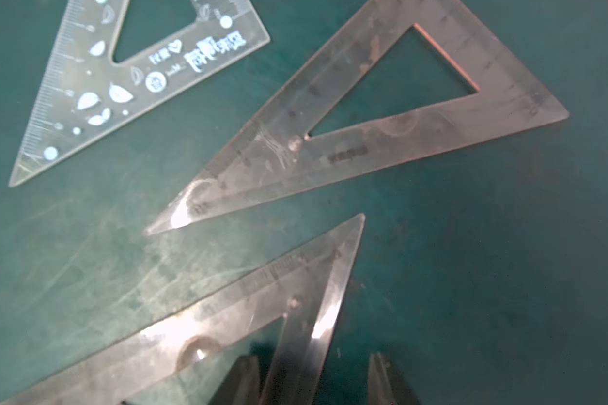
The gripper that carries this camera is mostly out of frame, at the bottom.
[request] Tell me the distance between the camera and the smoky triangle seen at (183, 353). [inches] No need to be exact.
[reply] ~4 in
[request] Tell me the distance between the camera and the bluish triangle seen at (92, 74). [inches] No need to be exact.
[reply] ~4 in
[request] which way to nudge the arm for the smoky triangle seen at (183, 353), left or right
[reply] Left
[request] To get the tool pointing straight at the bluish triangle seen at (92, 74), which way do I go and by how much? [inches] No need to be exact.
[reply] 3 in to the left, then 3 in up
